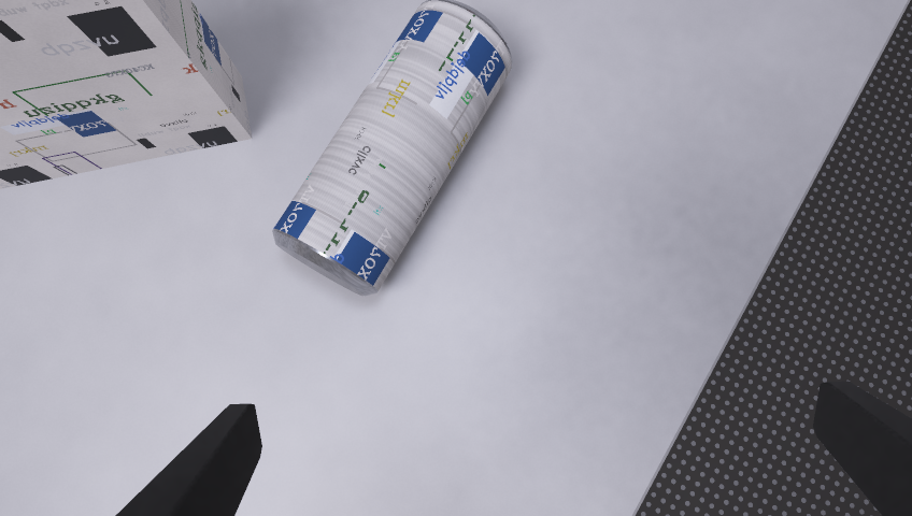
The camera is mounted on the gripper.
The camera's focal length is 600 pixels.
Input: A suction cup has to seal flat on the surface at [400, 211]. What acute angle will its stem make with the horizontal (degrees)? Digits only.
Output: 39
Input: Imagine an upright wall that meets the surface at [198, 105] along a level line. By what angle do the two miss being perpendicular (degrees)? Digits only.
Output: 90
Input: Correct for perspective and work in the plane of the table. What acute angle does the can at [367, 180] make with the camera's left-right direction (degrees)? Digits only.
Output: 60
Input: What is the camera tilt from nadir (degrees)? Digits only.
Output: 12
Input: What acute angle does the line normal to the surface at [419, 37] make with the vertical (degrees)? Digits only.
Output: 26
